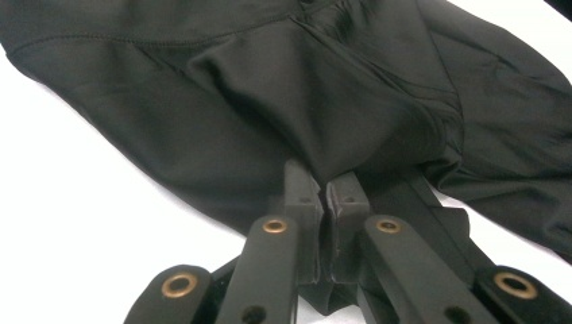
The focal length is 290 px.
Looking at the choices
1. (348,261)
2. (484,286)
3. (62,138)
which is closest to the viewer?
(484,286)

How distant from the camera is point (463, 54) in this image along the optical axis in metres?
0.233

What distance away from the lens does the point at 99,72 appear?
0.143m

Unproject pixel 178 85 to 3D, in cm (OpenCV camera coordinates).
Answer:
(-5.8, -4.2, 15.9)

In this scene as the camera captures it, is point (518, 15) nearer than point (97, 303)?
No

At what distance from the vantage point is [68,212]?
0.403 feet

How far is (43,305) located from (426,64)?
24.7cm

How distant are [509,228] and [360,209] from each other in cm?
15.5

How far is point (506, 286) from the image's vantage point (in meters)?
0.055

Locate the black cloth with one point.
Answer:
[324,101]

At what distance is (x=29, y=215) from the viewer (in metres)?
0.119

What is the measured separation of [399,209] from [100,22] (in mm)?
189

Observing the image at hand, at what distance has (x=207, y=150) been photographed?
0.128 metres

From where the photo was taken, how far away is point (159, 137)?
130 mm

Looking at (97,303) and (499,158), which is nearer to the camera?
(97,303)

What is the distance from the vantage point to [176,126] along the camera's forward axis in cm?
13.8

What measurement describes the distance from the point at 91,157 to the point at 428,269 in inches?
5.71

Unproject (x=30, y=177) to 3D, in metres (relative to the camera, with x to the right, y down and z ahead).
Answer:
(-0.111, 0.007, 0.126)
